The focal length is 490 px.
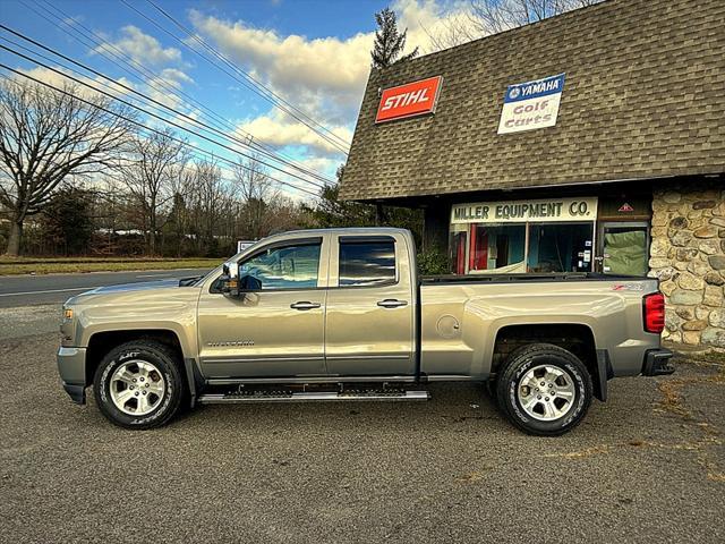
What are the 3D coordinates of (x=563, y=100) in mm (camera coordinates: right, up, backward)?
(3966, 3385, -9719)

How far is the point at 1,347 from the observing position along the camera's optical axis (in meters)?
8.03

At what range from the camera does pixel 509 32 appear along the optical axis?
1131 centimetres

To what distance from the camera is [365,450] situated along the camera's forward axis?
13.7ft

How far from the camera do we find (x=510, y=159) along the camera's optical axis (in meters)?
9.96

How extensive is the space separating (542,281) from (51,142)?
40551 millimetres

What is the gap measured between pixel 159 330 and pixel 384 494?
8.67 ft

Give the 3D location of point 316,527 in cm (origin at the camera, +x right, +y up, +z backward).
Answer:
(-28, -158, -304)

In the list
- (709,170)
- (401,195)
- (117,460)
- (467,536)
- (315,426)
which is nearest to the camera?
(467,536)

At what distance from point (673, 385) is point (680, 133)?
4300 mm

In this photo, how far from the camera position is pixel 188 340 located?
14.9 feet

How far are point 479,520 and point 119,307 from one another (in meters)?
3.59

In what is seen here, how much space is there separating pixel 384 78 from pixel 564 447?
38.0 ft

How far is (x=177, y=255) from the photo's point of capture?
47562mm

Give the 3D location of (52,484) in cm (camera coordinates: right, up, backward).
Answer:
(-225, -154, -358)

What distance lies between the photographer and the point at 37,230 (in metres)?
38.2

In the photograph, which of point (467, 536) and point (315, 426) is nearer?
point (467, 536)

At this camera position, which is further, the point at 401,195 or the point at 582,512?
the point at 401,195

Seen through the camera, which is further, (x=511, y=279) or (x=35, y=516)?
(x=511, y=279)

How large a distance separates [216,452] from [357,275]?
77.6 inches

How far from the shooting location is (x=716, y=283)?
815 cm

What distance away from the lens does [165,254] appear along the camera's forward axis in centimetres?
4709

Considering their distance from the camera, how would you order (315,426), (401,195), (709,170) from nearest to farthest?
(315,426) < (709,170) < (401,195)
